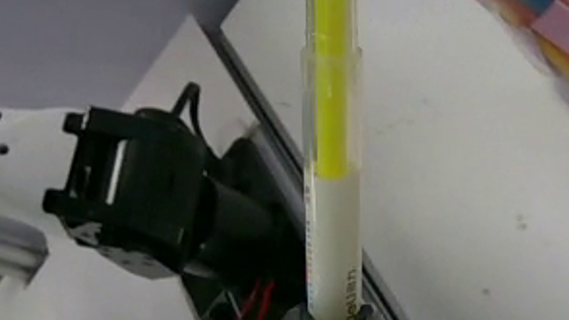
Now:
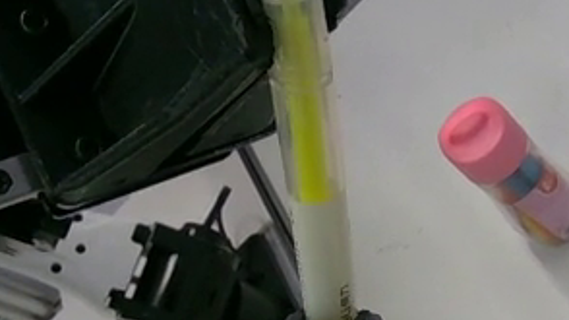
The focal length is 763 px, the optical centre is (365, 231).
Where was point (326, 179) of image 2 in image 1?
moved
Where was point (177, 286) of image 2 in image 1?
[128, 176]
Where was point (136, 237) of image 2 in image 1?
[68, 127]
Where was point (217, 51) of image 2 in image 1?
moved
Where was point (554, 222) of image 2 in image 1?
out of view
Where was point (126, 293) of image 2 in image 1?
[68, 193]
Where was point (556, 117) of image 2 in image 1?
out of view
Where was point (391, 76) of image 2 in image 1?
out of view
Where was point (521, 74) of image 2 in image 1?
out of view
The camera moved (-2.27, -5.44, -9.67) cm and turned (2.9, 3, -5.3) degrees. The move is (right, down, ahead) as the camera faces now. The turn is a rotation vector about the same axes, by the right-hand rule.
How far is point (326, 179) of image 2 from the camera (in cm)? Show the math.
In image 1: it moved, so can't triangulate
Depth by eye ≈ 12.5 cm
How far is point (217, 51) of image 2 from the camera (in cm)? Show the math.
In image 1: it moved, so can't triangulate
Depth by eye ≈ 11.8 cm
